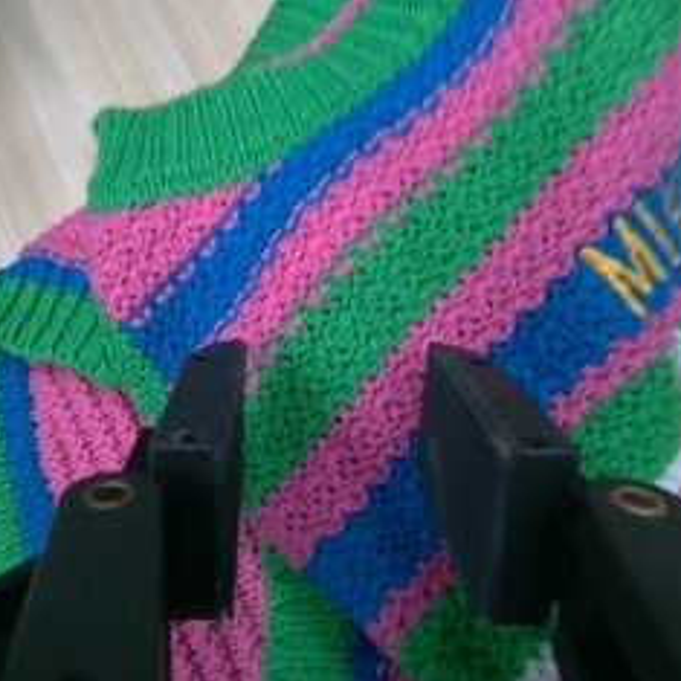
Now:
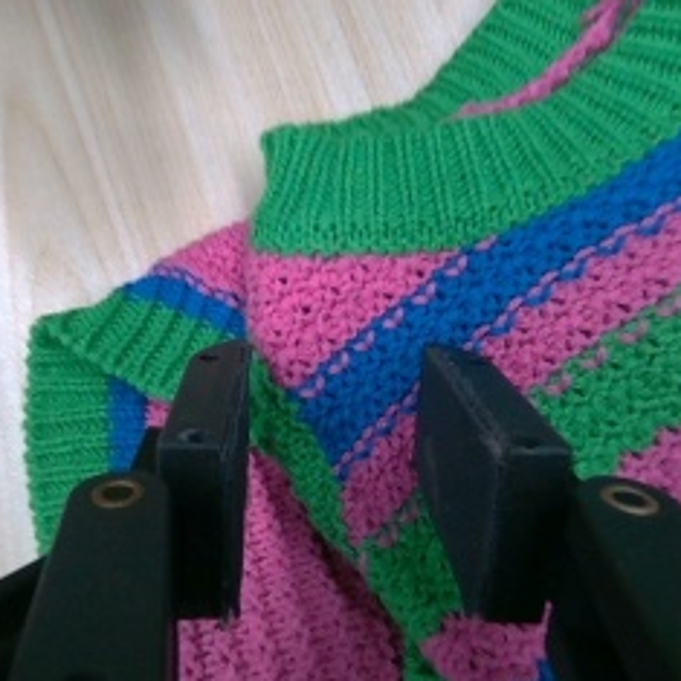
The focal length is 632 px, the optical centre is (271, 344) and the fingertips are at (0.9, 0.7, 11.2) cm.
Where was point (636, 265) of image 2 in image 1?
[392, 160]
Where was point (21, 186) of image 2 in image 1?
out of view
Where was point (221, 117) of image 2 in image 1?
[74, 121]
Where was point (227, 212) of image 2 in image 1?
[83, 199]
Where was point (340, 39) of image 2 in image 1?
[168, 38]
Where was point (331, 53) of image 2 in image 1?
[162, 51]
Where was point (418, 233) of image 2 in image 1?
[218, 171]
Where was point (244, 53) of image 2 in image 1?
[89, 64]
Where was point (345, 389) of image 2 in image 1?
[172, 315]
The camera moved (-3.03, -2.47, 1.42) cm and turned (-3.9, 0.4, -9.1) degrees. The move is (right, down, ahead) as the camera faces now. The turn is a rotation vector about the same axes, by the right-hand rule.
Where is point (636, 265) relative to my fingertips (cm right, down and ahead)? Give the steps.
Same point in image 1: (392, 160)
Lens distortion: small
Without the rotation = (392, 160) rotated by (3.9, -0.4, 9.1) degrees = (422, 135)
Shift in x = 422 - 636 = -214 px
Pixels from centre = 422 - 271 = 151 px
Depth = (focal length * move right - pixels from centre * move ahead) / shift = (632 * (-3.03) - 151 * 1.42) / (-214) = (-1914.96 - 214.42) / (-214) = -2129.38 / (-214) = 10.0 cm
Right of the camera = (x - centre x) * depth / focal length = (636 - 271) * 10.0 / 632 = 5.8 cm
Down from the camera = (y - centre y) * depth / focal length = (265 - 344) * 10.0 / 632 = -1.2 cm
From the fingertips = (right, down, depth) - fingertips = (5.8, -1.2, 10.0) - (0.9, 0.7, 11.2) = (4.9, -1.9, -1.2) cm
Between the fingers? no
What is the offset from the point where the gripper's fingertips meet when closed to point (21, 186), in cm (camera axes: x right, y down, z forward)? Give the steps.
Same point in image 1: out of view, so can't triangulate
Depth ~ 14.6 cm
Right of the camera = (x - centre x) * depth / focal length = (21 - 271) * 14.6 / 632 = -5.8 cm
Down from the camera = (y - centre y) * depth / focal length = (186 - 344) * 14.6 / 632 = -3.6 cm
From the fingertips = (right, down, depth) - fingertips = (-5.8, -3.6, 14.6) - (0.9, 0.7, 11.2) = (-6.7, -4.3, 3.4) cm
Between the fingers? no
